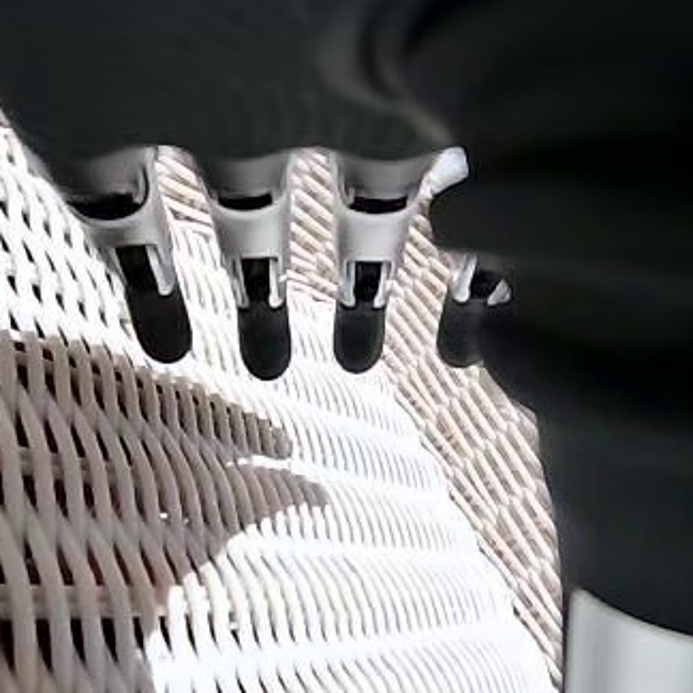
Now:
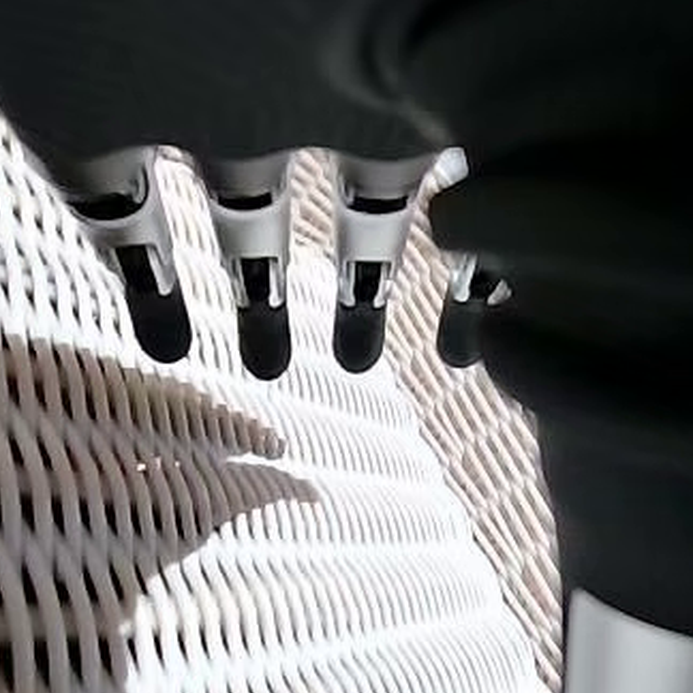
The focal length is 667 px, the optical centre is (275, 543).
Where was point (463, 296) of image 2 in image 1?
on the gripper
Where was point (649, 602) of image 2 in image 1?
on the gripper
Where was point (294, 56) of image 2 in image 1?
on the gripper
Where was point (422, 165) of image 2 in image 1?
on the gripper
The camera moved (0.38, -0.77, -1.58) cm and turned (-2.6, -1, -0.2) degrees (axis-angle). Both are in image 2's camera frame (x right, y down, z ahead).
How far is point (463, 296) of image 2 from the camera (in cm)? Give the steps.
Match in image 1: it moves with the camera, so can't triangulate
Depth: about 14.5 cm
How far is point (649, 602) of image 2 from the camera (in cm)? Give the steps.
Match in image 1: it moves with the camera, so can't triangulate
Depth: about 6.1 cm
